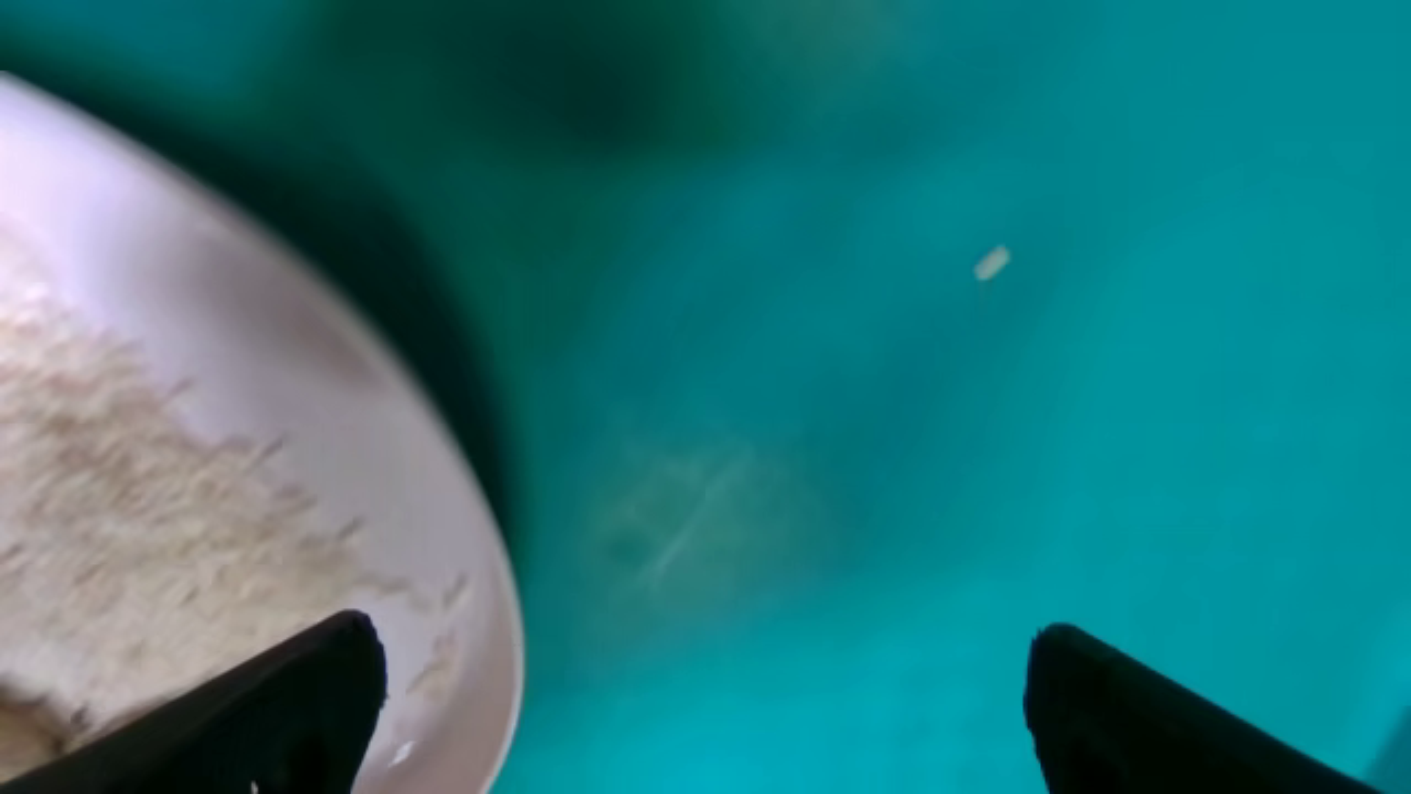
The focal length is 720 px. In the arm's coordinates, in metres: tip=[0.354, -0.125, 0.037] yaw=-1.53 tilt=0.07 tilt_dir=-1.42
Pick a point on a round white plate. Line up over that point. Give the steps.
Round white plate: at (179, 279)
Where the gripper would land: (686, 483)
Gap right in the picture ~ -0.075 m
Gap up in the picture ~ 0.041 m
Picture right, in the arm's axes = (cos(yaw), sin(yaw)) = (cos(-1.53), sin(-1.53)) = (0.041, -0.999)
Picture up, in the arm's axes = (-sin(yaw), cos(yaw)) = (0.999, 0.041)
Move = gap right * picture right + gap up * picture up = -0.075 * (0.041, -0.999) + 0.041 * (0.999, 0.041) = (0.038, 0.077) m
Target = tip + move = (0.354, -0.125) + (0.038, 0.077) = (0.392, -0.048) m
Length of the move = sqrt(0.038**2 + 0.077**2) = 0.086 m
Lined up to begin with (within 0.02 m)? 0.086 >= 0.02, so no
